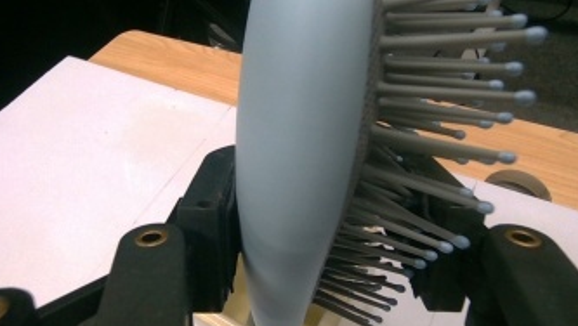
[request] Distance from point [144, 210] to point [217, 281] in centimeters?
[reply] About 26.9 cm
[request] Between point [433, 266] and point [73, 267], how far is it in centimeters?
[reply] About 30.5 cm
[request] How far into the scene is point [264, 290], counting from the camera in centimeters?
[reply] About 8.4 cm
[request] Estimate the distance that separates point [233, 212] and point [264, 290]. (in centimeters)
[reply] About 1.9 cm
